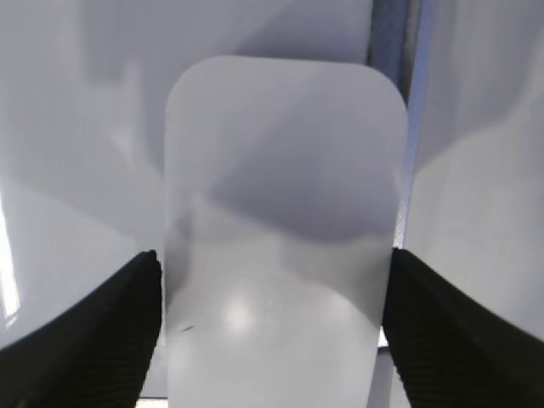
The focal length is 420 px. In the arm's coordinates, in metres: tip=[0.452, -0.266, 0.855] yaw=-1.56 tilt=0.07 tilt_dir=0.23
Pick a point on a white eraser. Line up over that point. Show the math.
White eraser: pixel (280, 212)
Going straight down, the gripper lands at: (269, 275)
Offset right in the picture ~ 0.002 m
Offset up in the picture ~ 0.023 m
Picture right, in the arm's axes = (cos(yaw), sin(yaw)) = (cos(-1.56), sin(-1.56)) = (0.011, -1.000)
Picture up, in the arm's axes = (-sin(yaw), cos(yaw)) = (1.000, 0.011)
Move = offset right * picture right + offset up * picture up = 0.002 * (0.011, -1.000) + 0.023 * (1.000, 0.011) = (0.023, -0.002) m
Target = tip + move = (0.452, -0.266) + (0.023, -0.002) = (0.475, -0.268) m
Distance to move = sqrt(0.023**2 + (-0.002)**2) = 0.023 m
Lined up already (within 0.02 m)? 0.023 >= 0.02, so no
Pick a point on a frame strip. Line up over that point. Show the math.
Frame strip: pixel (395, 52)
Going straight down, the gripper lands at: (269, 275)
Offset right in the picture ~ 0.038 m
Offset up in the picture ~ 0.061 m
Picture right, in the arm's axes = (cos(yaw), sin(yaw)) = (cos(-1.56), sin(-1.56)) = (0.011, -1.000)
Picture up, in the arm's axes = (-sin(yaw), cos(yaw)) = (1.000, 0.011)
Move = offset right * picture right + offset up * picture up = 0.038 * (0.011, -1.000) + 0.061 * (1.000, 0.011) = (0.061, -0.037) m
Target = tip + move = (0.452, -0.266) + (0.061, -0.037) = (0.513, -0.303) m
Distance to move = sqrt(0.061**2 + (-0.037)**2) = 0.071 m
Lined up already (within 0.02 m)? 0.071 >= 0.02, so no
